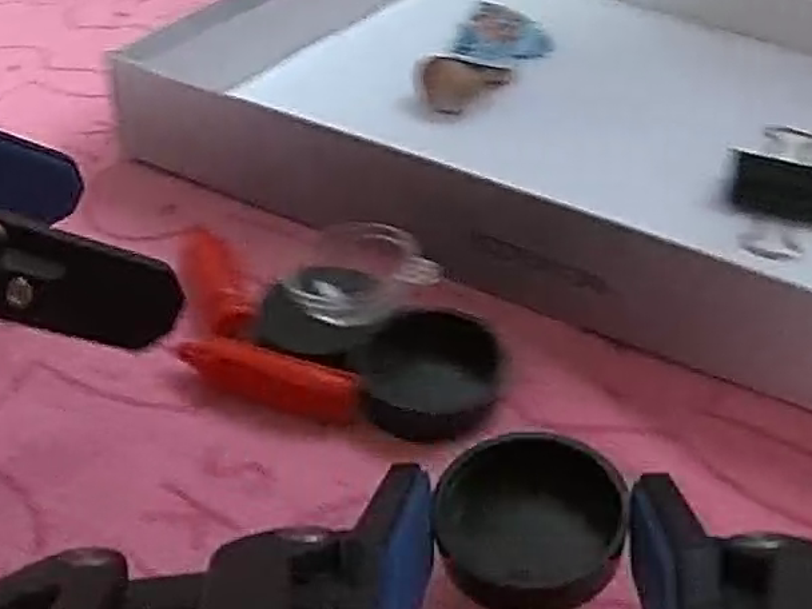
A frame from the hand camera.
Work out the camera-relative left/right, up/down and forward/back move that takes the black round lid located at (529, 513) to the spot where the small black cap located at (433, 369) is. [cm]
=> 2.2 cm to the left, then 1.6 cm up, then 6.3 cm forward.
Is the 6 cm finger gap wide enough to fit the small black cap located at (433, 369)? (yes/no)
=> Yes.
